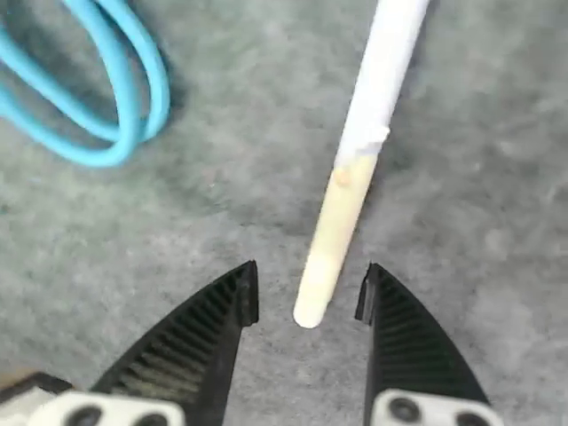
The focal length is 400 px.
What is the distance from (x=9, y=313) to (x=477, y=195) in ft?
0.63

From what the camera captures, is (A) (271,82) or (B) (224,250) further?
(B) (224,250)

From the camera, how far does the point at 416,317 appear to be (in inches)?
4.11

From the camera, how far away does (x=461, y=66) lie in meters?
0.12

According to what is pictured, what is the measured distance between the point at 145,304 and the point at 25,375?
8.1cm

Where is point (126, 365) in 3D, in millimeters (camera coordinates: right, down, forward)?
(-35, 32, 84)

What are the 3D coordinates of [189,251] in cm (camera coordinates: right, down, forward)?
(-3.9, 1.4, 15.0)

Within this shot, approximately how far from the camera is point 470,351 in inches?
6.51

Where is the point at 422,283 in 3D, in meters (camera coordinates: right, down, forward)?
(0.049, 0.026, 0.151)

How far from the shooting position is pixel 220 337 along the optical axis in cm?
9.7

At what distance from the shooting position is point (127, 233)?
0.15 m

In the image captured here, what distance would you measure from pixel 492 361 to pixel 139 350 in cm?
14.5

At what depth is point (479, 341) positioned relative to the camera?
6.40 inches

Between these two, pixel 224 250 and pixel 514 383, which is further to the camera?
pixel 514 383

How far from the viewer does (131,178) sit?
0.14 meters

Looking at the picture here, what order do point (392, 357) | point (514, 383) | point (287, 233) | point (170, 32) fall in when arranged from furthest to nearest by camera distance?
point (514, 383) > point (287, 233) > point (170, 32) > point (392, 357)

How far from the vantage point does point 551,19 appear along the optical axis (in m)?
0.11

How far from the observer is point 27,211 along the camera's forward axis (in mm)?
146

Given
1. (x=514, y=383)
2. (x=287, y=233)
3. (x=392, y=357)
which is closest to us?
(x=392, y=357)

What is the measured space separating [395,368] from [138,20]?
0.11 m

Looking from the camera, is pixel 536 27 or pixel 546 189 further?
pixel 546 189

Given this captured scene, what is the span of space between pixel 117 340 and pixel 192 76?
0.12 meters
